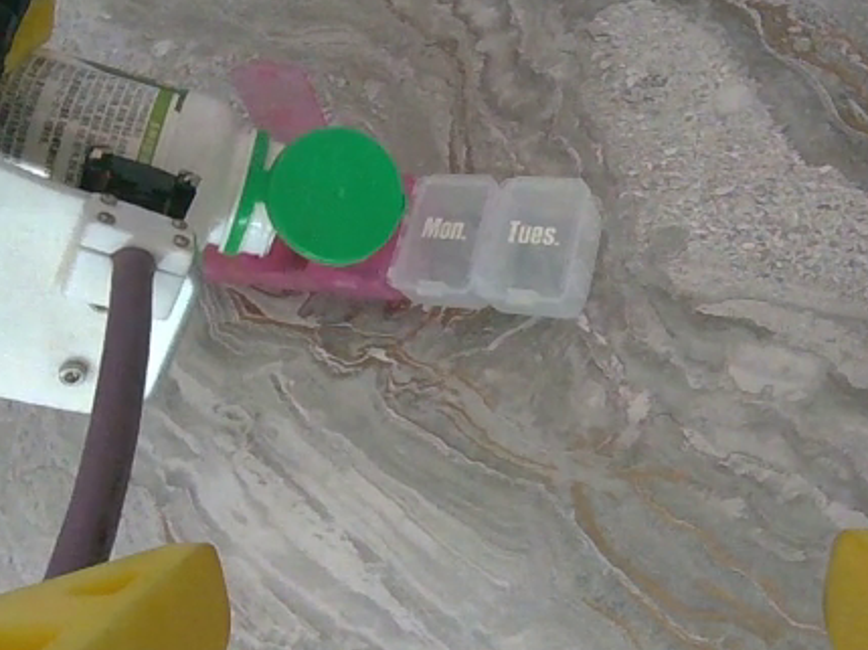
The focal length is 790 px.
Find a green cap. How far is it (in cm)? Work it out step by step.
Location: (332, 195)
Opposite edges: (286, 146), (383, 244)
Span in pixels = √((383 - 286)² + (244 - 146)²) = 138 px
Physical span ≈ 3.8 cm
Depth = focal length · physical span / span in pixels = 790 · 3.8 / 138 = 21.8 cm
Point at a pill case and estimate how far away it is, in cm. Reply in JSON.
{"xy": [488, 244], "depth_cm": 23.1}
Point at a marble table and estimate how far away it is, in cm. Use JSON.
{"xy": [816, 438], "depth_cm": 20.0}
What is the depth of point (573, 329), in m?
0.235
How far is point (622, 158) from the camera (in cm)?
25.7
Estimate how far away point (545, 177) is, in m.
0.263
